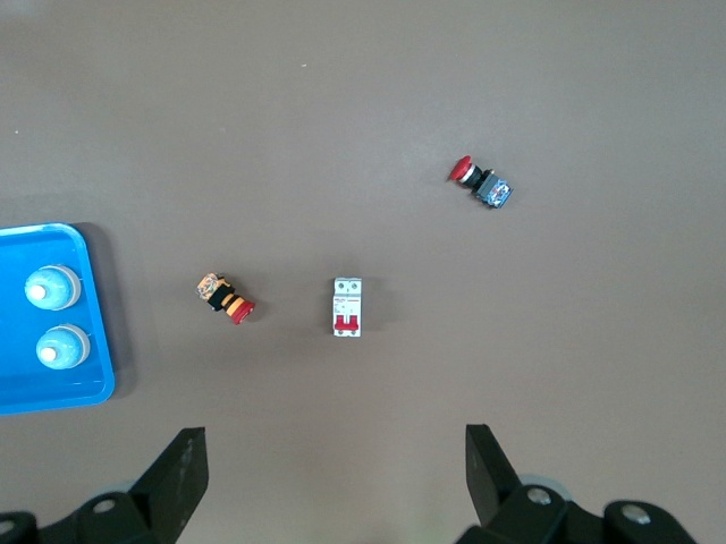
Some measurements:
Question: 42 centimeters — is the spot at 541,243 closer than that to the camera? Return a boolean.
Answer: False

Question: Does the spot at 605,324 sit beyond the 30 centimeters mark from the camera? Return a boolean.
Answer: True

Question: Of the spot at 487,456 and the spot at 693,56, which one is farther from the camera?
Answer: The spot at 693,56.

